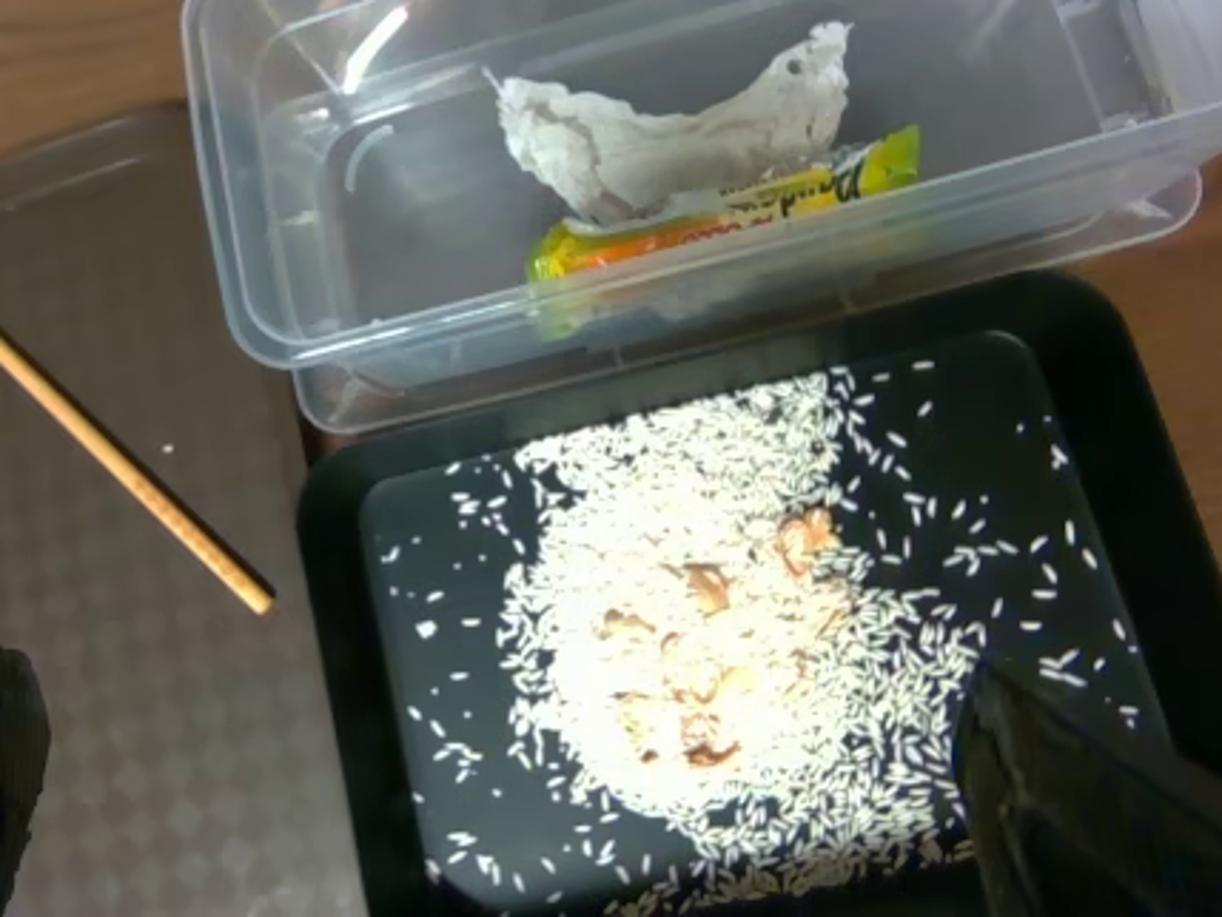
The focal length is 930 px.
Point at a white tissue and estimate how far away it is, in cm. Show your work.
Location: (613, 158)
Edges: (515, 159), (846, 101)
Size in the image = sqrt((846 - 515)^2 + (159 - 101)^2) = 336 px
Actual size: about 11.8 cm
Depth = focal length * actual size / size in the image = 930 * 11.8 / 336 = 32.7 cm
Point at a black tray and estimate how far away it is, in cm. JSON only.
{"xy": [1043, 308], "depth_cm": 30.6}
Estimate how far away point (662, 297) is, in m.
0.290
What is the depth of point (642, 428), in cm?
33.9
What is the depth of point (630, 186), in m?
0.325
